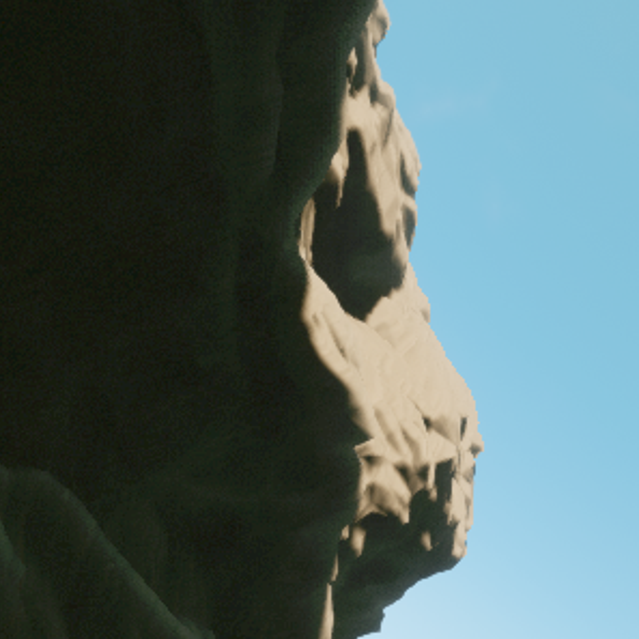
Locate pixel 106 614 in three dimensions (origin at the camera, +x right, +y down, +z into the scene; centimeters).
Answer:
(-516, 745, 1832)

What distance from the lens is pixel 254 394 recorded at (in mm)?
27006

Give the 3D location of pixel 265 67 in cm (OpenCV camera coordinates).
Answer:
(-128, -683, 1963)

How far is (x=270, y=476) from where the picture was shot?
30362 millimetres

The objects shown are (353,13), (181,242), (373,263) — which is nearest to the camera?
(181,242)

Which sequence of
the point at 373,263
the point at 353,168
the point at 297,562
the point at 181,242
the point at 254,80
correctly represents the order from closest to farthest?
the point at 254,80 → the point at 181,242 → the point at 297,562 → the point at 353,168 → the point at 373,263

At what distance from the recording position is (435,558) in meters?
54.5

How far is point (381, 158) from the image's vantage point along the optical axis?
176 ft

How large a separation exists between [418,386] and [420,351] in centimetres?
374

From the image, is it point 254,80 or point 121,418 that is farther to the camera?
point 121,418

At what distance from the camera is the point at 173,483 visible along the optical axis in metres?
27.4

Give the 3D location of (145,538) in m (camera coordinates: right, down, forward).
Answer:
(-5.43, 7.18, 23.54)

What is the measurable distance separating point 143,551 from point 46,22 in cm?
1535

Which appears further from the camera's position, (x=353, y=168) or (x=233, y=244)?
(x=353, y=168)

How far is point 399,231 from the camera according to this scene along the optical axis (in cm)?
5602

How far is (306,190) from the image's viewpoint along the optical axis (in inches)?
1147

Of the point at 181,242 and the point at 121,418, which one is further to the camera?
the point at 121,418

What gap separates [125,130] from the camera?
19335 millimetres

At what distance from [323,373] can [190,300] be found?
28.1ft

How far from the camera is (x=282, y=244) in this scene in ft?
92.3

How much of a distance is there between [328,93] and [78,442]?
14.5m

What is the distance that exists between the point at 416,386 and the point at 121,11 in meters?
35.2

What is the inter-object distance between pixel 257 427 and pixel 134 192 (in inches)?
426
